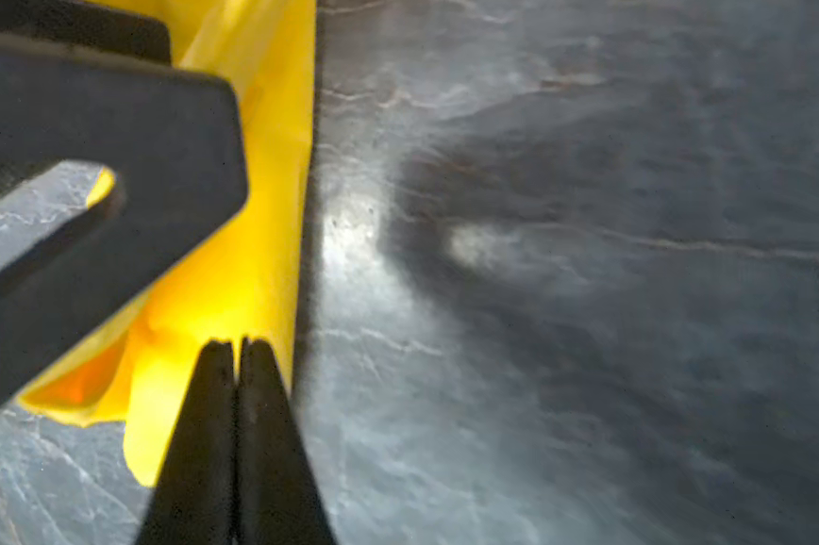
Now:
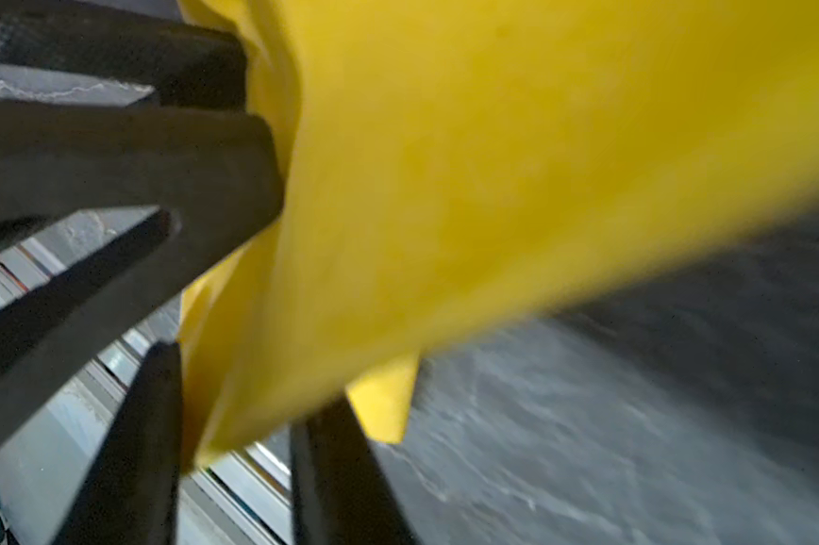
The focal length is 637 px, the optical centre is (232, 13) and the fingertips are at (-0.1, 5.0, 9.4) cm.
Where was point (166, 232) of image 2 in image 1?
[105, 213]
